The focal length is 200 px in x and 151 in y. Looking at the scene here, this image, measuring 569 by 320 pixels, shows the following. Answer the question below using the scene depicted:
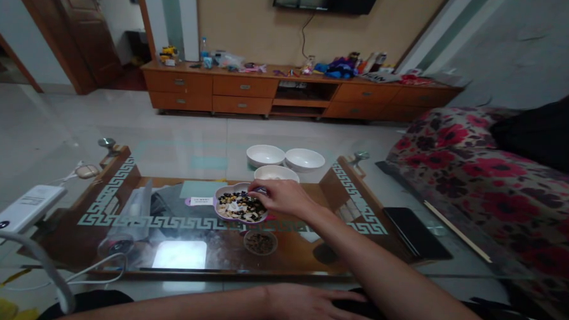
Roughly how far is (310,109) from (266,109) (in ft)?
1.470

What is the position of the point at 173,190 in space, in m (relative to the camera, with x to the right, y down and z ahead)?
(-0.406, 0.149, 0.646)

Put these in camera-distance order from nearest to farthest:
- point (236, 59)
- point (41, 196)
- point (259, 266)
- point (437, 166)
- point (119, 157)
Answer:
point (41, 196)
point (119, 157)
point (259, 266)
point (437, 166)
point (236, 59)

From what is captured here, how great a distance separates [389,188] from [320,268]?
2.933 ft

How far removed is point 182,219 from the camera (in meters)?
0.402

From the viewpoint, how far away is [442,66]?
2318 millimetres

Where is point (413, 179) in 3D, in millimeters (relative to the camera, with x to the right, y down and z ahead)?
(705, 159, 1355)

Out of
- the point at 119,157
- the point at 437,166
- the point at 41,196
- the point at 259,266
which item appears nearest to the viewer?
the point at 41,196

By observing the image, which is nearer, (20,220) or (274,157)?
(20,220)

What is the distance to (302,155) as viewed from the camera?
0.691m

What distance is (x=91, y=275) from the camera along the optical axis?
19.54 inches

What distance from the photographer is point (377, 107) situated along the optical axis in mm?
2030

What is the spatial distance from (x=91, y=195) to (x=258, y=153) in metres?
0.527

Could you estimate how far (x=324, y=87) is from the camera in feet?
7.103

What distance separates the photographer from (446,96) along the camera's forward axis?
2.261 metres

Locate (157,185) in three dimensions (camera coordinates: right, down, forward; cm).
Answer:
(-60.8, 16.0, 83.1)

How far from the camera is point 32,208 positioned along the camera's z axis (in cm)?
28.8

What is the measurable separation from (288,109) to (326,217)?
6.197 feet

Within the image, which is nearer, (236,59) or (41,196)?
(41,196)

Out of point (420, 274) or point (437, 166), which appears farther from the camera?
point (437, 166)

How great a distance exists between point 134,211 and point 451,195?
1453 millimetres

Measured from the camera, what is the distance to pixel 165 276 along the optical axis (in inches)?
20.83

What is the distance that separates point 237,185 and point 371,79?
190.7 centimetres
